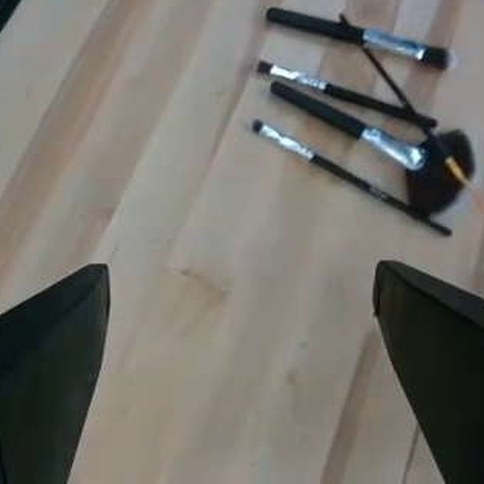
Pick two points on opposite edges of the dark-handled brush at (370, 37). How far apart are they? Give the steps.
Actual size ≈ 14.3 cm
Edge pixels: (269, 10), (455, 61)
Size in pixels = sqrt((455 - 269)^2 + (61 - 10)^2) = 193 px
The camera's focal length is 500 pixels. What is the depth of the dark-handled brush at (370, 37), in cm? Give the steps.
Depth = focal length * actual size / size in pixels = 500 * 14.3 / 193 = 37.0 cm
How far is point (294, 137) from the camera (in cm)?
35.0
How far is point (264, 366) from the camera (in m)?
0.302
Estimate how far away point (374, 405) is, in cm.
29.6
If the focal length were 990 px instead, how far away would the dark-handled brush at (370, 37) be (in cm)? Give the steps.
Depth = focal length * actual size / size in pixels = 990 * 14.3 / 193 = 73.4 cm
